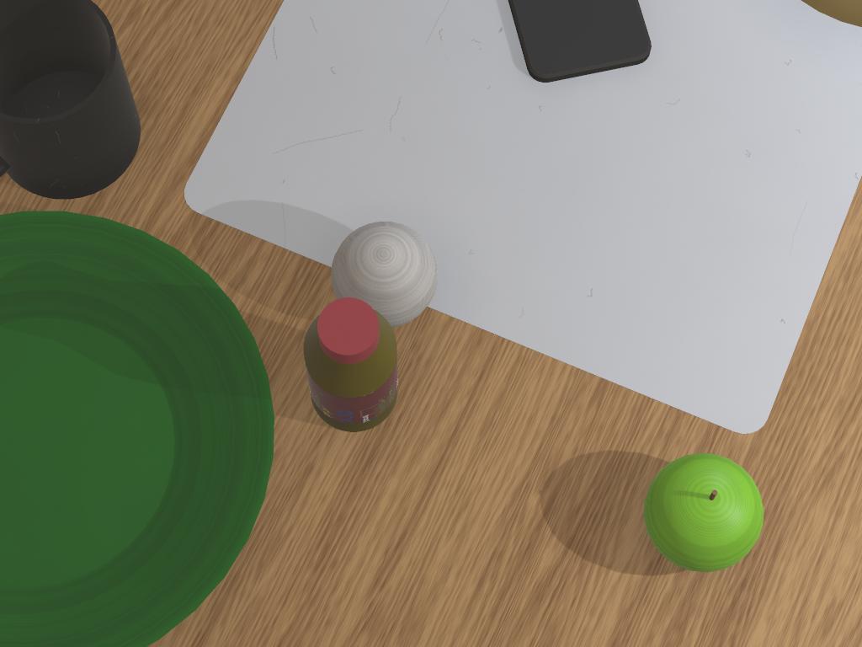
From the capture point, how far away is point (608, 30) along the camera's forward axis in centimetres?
104.9

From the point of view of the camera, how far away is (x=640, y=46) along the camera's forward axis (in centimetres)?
104.5

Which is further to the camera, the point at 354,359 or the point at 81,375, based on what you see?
the point at 81,375

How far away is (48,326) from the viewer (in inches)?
38.82

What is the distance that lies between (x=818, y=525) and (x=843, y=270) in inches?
5.77

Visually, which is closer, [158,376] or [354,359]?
[354,359]

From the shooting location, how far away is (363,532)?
0.95 meters

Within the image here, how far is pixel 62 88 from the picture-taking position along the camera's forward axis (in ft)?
3.40

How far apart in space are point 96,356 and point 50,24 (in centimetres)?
18.3

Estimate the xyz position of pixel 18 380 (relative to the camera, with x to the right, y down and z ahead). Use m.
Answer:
(-0.220, 0.030, 0.975)

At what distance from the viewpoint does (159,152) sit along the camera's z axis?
1.03 m

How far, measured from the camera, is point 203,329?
3.190 ft

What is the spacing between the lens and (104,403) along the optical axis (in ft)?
3.19

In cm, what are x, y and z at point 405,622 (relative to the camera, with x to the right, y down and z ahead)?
(-1.3, 15.3, 93.5)

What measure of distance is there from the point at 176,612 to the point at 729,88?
0.43m

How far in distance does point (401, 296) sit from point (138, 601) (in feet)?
0.67
